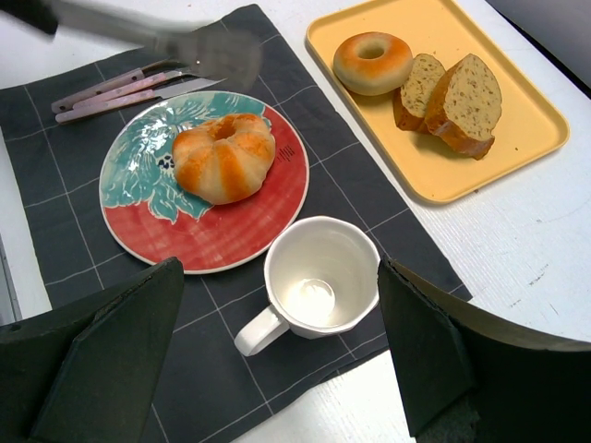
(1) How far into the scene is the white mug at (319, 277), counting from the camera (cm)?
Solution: 34.0 centimeters
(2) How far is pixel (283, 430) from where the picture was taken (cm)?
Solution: 31.1 centimeters
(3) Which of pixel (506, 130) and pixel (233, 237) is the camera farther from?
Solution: pixel (506, 130)
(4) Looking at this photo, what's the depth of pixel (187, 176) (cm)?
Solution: 35.9 centimeters
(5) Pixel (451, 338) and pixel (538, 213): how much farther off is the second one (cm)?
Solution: 30.6 centimeters
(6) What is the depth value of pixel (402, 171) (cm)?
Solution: 40.1 centimeters
